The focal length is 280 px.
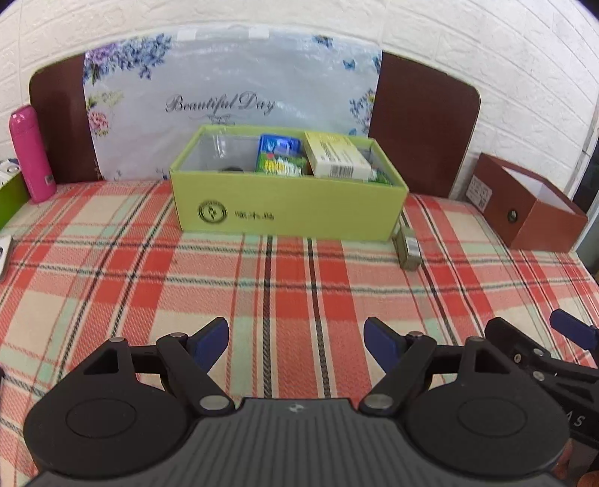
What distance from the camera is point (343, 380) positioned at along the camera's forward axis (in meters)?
0.22

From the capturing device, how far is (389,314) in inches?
11.13

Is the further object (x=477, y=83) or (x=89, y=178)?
(x=89, y=178)

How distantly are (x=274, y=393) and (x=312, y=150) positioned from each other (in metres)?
0.27

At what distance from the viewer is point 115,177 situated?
0.43 meters

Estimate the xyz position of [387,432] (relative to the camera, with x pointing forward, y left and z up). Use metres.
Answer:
(0.049, -0.020, -0.039)

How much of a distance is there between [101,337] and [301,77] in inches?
16.39

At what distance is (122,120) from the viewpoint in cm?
35.6

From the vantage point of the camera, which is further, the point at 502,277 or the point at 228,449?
the point at 502,277

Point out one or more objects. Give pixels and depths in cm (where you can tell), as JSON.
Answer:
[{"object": "pink bottle", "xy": [32, 153]}, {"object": "open brown box", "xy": [524, 202], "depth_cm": 34.6}, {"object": "green box", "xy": [288, 204], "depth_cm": 31.3}, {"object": "floral sheet", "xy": [228, 82], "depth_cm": 34.6}, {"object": "white brick wall", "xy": [486, 45]}, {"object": "brown board", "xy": [423, 124], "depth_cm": 40.4}]

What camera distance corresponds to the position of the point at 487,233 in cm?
41.5

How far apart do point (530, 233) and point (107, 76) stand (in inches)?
30.31

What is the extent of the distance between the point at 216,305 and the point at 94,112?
1.298 feet

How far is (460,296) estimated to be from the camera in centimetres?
31.1

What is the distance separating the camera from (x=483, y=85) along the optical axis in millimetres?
362

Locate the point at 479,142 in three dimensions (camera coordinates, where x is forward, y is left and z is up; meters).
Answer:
(0.444, -0.376, 0.228)

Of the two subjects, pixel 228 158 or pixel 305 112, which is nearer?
pixel 305 112

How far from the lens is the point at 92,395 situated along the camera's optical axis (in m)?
0.05
